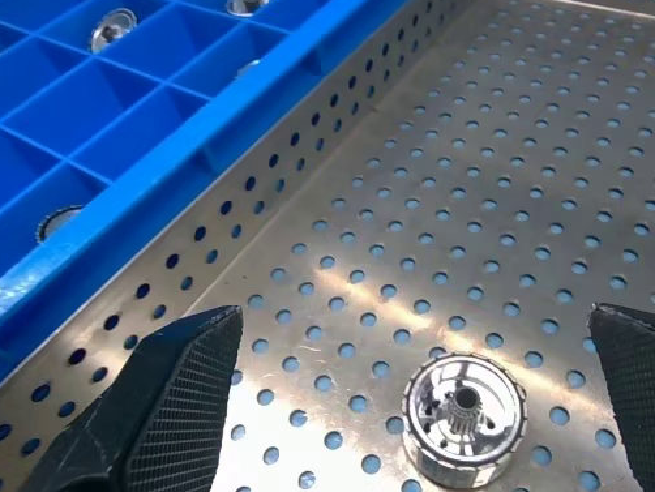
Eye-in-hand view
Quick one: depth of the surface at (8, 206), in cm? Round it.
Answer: 22
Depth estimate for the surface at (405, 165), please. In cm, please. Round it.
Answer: 28
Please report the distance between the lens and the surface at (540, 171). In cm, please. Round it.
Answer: 27
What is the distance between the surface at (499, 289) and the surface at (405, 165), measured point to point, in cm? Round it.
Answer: 9
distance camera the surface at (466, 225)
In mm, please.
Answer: 250
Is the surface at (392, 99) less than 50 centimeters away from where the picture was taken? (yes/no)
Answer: Yes
